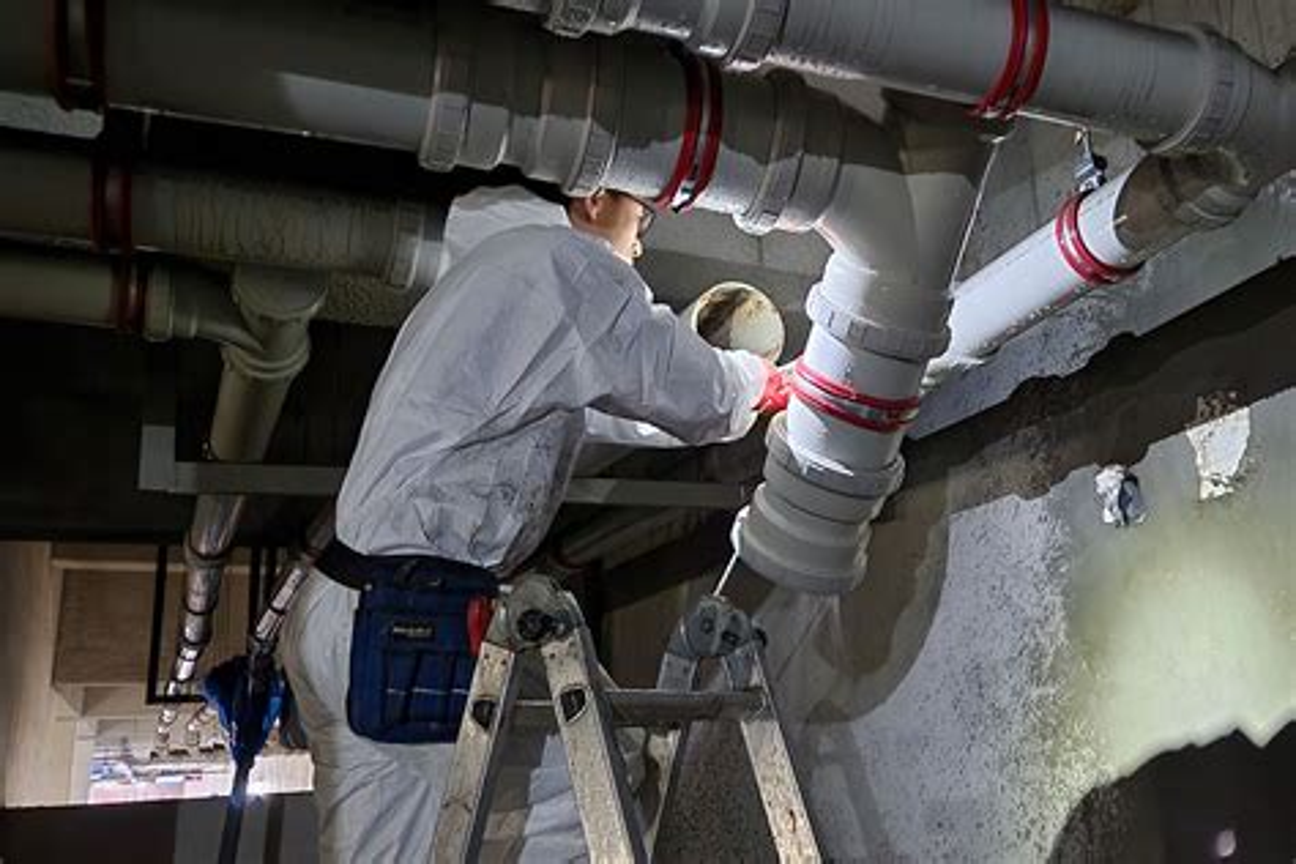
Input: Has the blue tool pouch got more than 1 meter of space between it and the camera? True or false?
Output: True
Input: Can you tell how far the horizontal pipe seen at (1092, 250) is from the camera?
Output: The horizontal pipe seen at (1092, 250) sits about 2.61 meters away.
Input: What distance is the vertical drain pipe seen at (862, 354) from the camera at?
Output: 2.67 meters from the camera.
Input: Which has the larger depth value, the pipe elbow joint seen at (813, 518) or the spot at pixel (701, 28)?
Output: The pipe elbow joint seen at (813, 518) is further.
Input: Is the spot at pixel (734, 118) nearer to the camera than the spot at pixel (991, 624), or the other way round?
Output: Closer: the spot at pixel (734, 118)
